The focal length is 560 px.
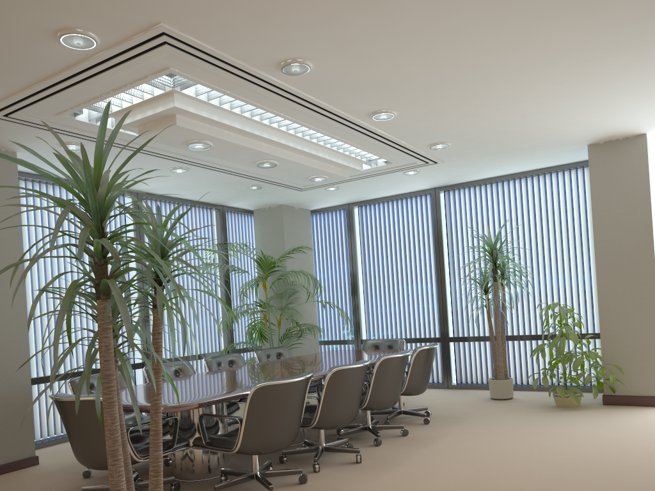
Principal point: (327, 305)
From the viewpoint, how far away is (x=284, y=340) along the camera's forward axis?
27.0 feet

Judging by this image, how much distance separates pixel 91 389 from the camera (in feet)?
17.0

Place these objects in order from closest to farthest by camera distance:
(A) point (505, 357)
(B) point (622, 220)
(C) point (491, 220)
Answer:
(B) point (622, 220) → (A) point (505, 357) → (C) point (491, 220)

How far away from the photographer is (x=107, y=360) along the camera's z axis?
74.6 inches

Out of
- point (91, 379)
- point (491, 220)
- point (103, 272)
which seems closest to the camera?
point (103, 272)

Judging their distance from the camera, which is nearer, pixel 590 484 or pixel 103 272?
pixel 103 272

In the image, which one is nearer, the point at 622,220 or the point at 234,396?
the point at 234,396

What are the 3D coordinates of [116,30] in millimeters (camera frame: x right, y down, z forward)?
(-1237, -1615, 3310)

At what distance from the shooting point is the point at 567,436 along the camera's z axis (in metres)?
5.24

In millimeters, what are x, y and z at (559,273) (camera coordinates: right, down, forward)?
(3168, -440, 7707)

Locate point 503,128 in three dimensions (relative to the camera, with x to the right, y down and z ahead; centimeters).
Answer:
(179, -180, 574)

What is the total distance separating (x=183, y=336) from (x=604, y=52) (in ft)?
12.5

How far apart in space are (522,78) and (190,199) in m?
5.18

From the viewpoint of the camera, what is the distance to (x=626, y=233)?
6.39 meters

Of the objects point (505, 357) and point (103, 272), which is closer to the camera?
point (103, 272)

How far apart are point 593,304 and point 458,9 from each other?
17.4 feet

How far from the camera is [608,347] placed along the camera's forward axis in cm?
653

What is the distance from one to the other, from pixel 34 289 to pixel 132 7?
4.18 metres

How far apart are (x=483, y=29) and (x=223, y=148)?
2.52 m

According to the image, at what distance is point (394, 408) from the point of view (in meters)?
6.66

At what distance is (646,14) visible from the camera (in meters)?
3.53

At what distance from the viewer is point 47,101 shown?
425cm

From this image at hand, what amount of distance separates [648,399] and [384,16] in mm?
5193
